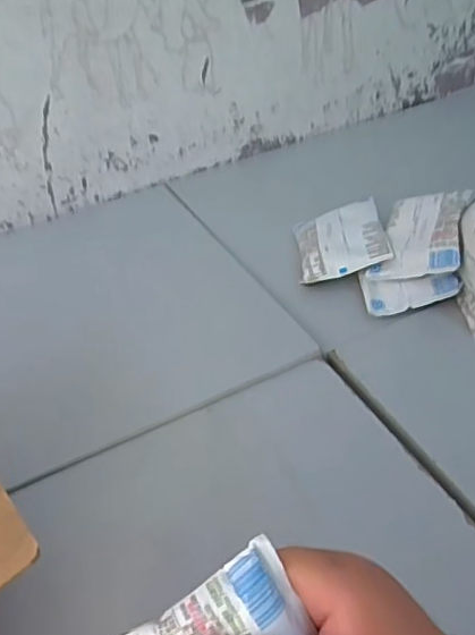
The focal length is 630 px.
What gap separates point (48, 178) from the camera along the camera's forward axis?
80.1cm

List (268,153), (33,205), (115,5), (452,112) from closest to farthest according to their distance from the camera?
(115,5) → (33,205) → (268,153) → (452,112)

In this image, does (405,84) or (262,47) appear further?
(405,84)

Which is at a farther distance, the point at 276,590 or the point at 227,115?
the point at 227,115

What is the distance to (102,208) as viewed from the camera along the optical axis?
2.781ft

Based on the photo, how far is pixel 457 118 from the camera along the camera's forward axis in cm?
103.9

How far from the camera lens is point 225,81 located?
83.1cm

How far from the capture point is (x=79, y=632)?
1.357 ft

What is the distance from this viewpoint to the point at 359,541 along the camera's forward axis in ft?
1.433

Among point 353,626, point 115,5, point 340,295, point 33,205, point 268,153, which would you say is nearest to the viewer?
point 353,626

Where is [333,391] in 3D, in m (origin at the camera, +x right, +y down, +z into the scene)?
(0.083, 0.064, 0.533)

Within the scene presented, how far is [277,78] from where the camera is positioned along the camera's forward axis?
86.6cm

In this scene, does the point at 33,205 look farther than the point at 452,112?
No

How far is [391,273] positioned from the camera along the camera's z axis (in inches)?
24.44

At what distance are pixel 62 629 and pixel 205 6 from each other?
2.236ft

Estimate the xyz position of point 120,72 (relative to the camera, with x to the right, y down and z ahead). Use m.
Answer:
(-0.138, -0.292, 0.774)

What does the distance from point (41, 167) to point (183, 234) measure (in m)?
0.188

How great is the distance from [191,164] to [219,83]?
0.367 ft

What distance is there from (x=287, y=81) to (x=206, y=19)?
0.146 meters

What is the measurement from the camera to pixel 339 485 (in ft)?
1.542

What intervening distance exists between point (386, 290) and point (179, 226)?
0.301 meters

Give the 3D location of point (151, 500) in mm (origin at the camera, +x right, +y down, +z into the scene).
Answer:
(-64, 138, 474)

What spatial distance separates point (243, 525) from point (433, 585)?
138mm
